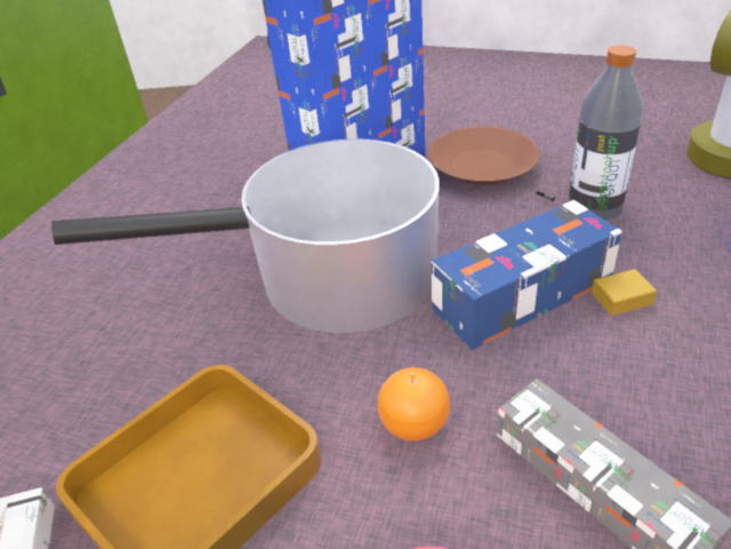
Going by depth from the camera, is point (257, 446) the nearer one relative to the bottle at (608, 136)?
yes
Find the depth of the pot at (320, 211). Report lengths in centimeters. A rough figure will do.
approximately 78 centimeters
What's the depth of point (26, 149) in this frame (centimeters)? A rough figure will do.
approximately 163 centimeters
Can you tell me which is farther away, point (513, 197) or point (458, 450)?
point (513, 197)
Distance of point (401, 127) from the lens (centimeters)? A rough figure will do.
approximately 84 centimeters
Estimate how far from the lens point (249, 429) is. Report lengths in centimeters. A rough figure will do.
approximately 56 centimeters
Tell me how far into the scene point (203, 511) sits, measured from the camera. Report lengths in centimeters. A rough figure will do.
approximately 51 centimeters
